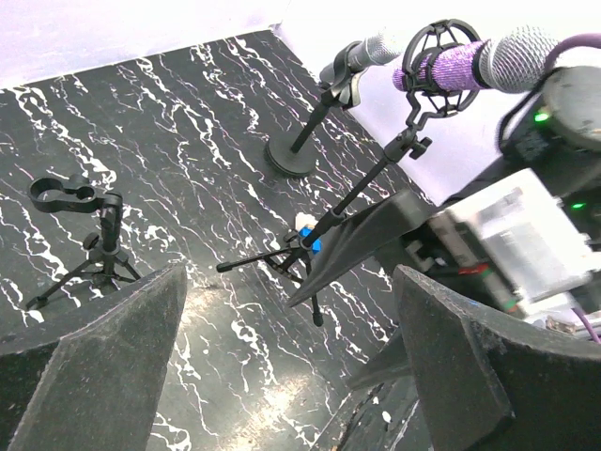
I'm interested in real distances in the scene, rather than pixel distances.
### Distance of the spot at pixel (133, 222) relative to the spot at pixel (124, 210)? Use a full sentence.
The estimated distance from the spot at pixel (133, 222) to the spot at pixel (124, 210) is 23 mm.

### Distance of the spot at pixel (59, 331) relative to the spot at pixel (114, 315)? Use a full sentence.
The estimated distance from the spot at pixel (59, 331) to the spot at pixel (114, 315) is 14 mm.

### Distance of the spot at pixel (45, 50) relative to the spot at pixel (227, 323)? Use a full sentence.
The estimated distance from the spot at pixel (45, 50) to the spot at pixel (227, 323) is 508 mm.

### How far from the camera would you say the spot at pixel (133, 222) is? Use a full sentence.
Seen from the camera, the spot at pixel (133, 222) lies at a depth of 549 mm.

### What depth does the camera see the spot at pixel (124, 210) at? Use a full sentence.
The range from the camera to the spot at pixel (124, 210) is 551 mm.

